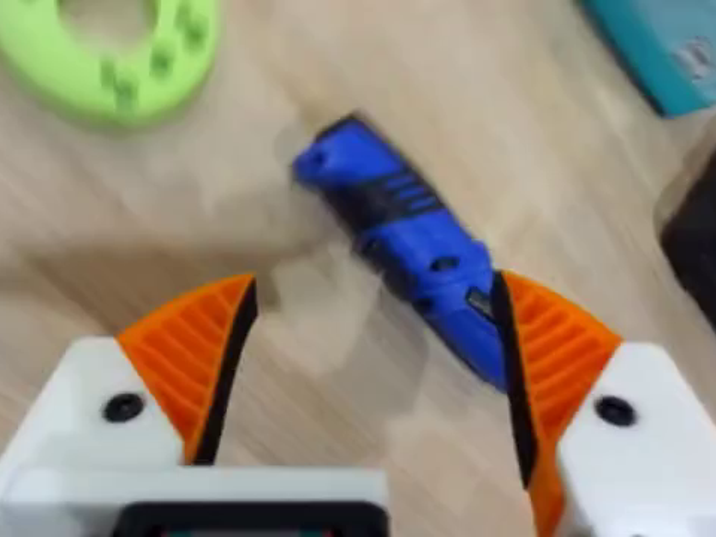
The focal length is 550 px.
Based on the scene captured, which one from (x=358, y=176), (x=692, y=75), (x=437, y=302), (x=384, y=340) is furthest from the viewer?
(x=692, y=75)

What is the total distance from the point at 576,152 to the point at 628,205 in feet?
0.215

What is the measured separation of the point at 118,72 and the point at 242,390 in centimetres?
15.4

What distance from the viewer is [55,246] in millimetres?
230

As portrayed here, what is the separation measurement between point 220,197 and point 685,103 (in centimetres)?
34.0

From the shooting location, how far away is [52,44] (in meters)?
0.204

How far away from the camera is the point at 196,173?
0.254 m

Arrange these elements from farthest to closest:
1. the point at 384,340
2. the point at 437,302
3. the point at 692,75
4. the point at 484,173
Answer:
the point at 692,75
the point at 484,173
the point at 384,340
the point at 437,302

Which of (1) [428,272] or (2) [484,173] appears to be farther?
(2) [484,173]

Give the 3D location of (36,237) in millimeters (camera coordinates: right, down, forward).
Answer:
(-134, -13, 227)

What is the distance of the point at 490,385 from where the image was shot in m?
0.343

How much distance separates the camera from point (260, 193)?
269 mm

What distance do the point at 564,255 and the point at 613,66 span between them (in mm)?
141

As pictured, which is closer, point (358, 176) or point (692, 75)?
point (358, 176)

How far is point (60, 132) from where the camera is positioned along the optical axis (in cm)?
22.7

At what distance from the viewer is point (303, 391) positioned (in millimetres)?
287

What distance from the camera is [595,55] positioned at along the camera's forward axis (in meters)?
0.373

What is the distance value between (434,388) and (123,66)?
9.16 inches

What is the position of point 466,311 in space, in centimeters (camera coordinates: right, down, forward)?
(5.6, 2.2, 28.2)

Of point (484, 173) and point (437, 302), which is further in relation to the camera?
point (484, 173)

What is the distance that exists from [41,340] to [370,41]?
0.216 meters

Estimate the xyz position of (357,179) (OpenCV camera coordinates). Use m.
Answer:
(0.000, -0.042, 0.257)

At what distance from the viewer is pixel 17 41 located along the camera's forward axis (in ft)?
0.653
